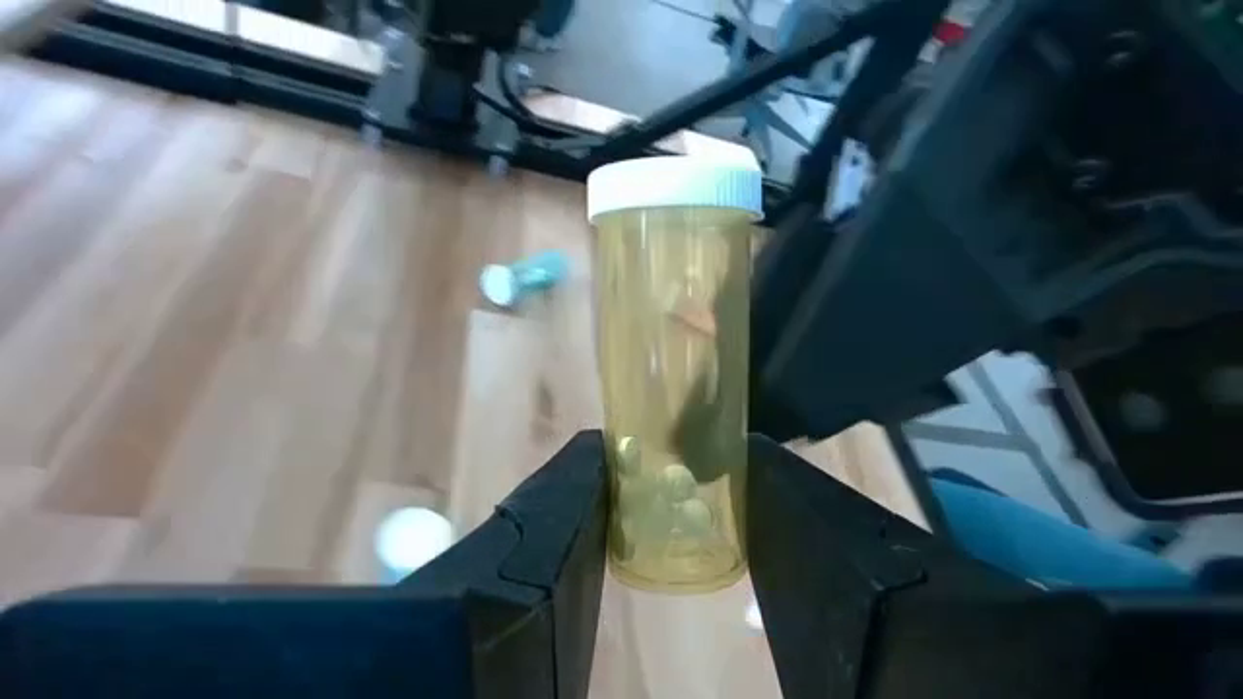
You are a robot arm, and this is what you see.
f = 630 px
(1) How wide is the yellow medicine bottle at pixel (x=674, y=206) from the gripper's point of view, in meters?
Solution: approx. 0.022 m
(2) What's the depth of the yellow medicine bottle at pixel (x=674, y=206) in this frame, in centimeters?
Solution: approx. 9.0 cm
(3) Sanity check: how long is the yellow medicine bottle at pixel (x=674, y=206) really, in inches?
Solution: approx. 2.5 in
